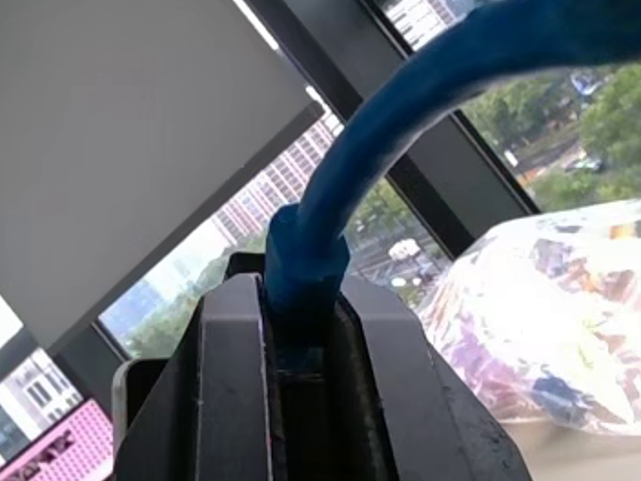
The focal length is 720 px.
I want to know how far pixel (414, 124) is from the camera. about 0.067m
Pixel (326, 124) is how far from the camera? about 0.971m
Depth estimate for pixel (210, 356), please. about 0.072m
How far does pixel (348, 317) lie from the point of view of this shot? about 0.082m
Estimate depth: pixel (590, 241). about 0.565m
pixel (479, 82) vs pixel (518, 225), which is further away pixel (518, 225)
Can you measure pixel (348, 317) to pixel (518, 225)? about 0.584m
